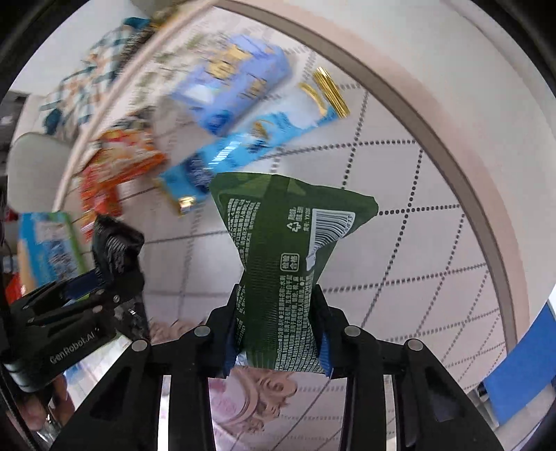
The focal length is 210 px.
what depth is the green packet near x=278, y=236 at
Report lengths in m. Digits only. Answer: 0.090
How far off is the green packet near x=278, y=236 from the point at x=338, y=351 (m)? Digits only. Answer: 0.053
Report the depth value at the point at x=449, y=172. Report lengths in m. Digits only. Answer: 0.117
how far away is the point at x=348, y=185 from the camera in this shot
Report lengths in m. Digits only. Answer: 0.137
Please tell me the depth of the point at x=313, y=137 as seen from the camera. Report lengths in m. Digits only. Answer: 0.138
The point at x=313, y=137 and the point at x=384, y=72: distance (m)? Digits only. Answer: 0.089
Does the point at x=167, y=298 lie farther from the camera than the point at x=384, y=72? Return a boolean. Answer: True
